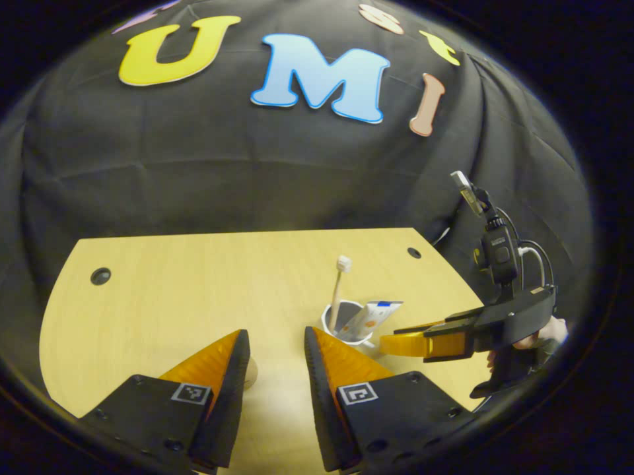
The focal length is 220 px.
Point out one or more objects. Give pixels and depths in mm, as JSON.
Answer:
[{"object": "cup", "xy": [343, 318], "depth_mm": 303}]

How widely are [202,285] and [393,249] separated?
0.563m

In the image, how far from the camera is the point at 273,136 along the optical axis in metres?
0.504

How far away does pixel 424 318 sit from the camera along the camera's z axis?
1.403 feet

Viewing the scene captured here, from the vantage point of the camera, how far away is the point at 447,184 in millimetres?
805

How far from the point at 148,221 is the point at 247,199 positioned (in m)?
0.334

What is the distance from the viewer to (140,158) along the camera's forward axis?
38.6 cm

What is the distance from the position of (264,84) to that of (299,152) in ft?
0.824

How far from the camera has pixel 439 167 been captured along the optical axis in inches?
28.99

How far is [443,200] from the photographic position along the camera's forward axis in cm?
86.0

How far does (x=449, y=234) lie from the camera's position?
3.281ft

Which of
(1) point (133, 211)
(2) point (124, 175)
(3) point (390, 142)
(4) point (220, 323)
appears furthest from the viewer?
(3) point (390, 142)

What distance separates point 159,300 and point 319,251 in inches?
15.83

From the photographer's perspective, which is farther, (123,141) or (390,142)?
(390,142)

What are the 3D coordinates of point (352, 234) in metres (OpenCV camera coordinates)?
(0.118, -0.011, 0.672)

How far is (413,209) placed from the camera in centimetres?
83.6

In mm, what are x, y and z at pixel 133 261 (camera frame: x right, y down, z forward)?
(-402, 62, 331)
